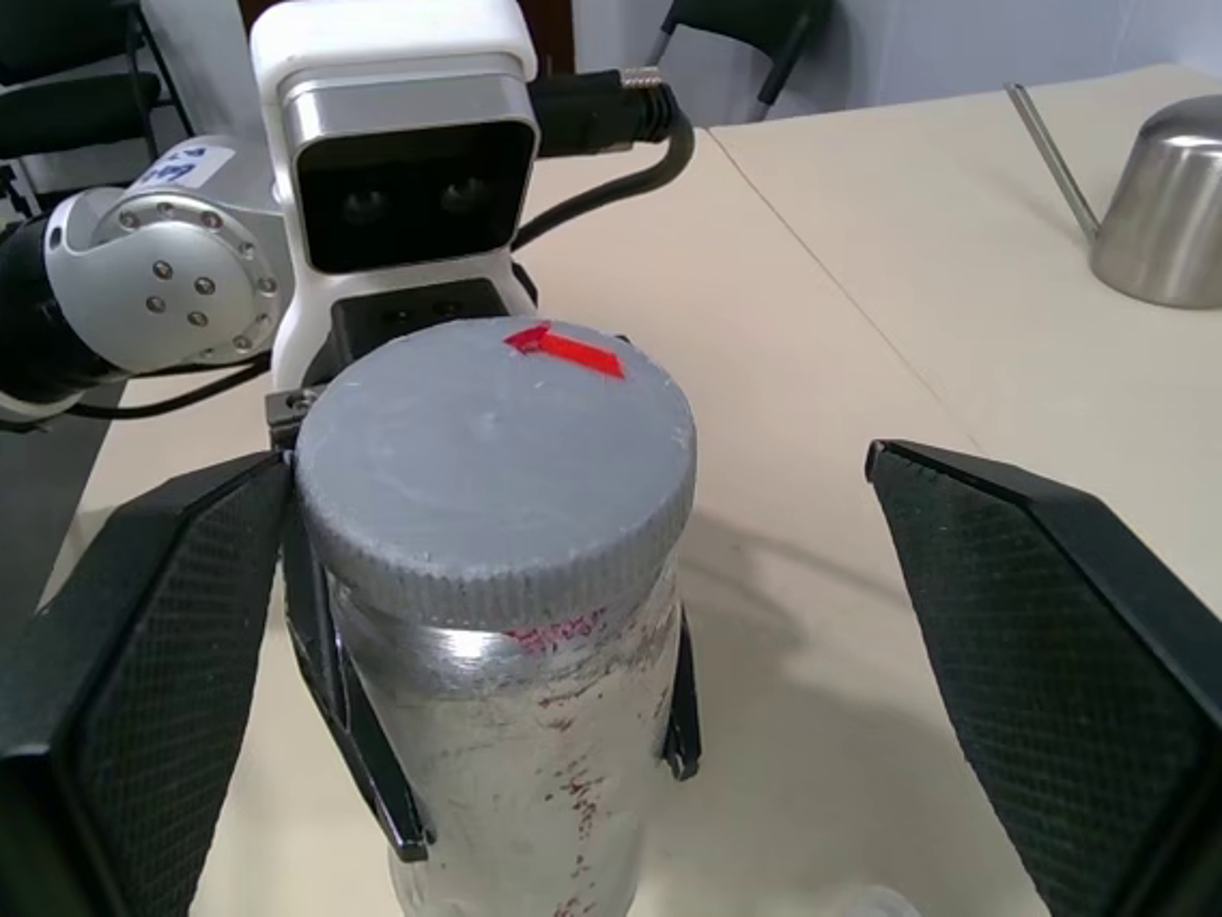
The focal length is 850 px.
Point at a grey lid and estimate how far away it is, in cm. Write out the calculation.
Location: (493, 487)
Edge pixels: (297, 474), (693, 474)
Apparent size = 693 - 297 = 396 px
Physical size ~ 4.4 cm
Distance from the camera = focal length * physical size / apparent size = 850 * 4.4 / 396 = 9.4 cm
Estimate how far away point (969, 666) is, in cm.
8.2
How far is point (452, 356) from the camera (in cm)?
11.1
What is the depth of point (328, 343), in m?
0.182
